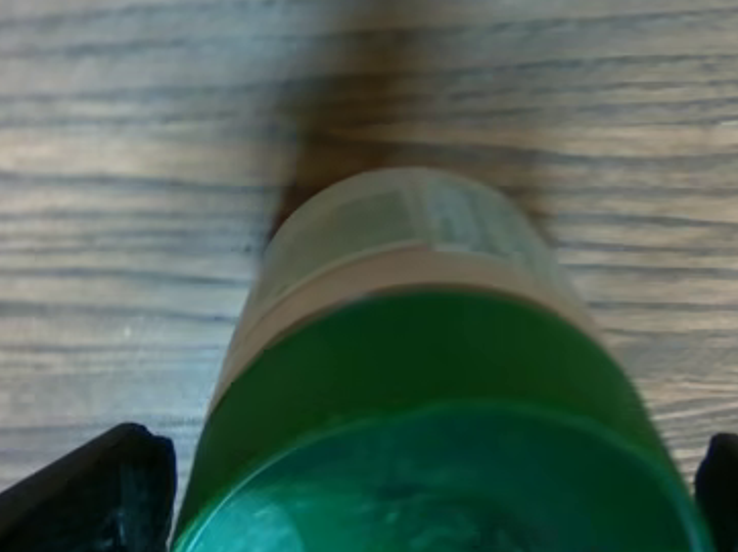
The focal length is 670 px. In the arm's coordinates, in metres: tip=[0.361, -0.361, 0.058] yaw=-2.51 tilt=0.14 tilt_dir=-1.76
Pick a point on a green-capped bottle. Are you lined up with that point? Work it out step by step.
Green-capped bottle: pixel (418, 369)
Spot straight below the gripper: (422, 463)
Gap right in the image ~ -0.002 m
Gap up in the image ~ 0.023 m
Image right, in the arm's axes = (cos(yaw), sin(yaw)) = (cos(-2.51), sin(-2.51)) = (-0.807, -0.590)
Image up, in the arm's axes = (-sin(yaw), cos(yaw)) = (0.590, -0.807)
Move = gap right * image right + gap up * image up = -0.002 * (-0.807, -0.590) + 0.023 * (0.590, -0.807) = (0.015, -0.017) m
New position = tip + move = (0.361, -0.361) + (0.015, -0.017) = (0.376, -0.378) m
Length of the move = sqrt(0.015**2 + (-0.017)**2) = 0.023 m
Lined up (within 0.02 m)? 0.023 >= 0.02, so no
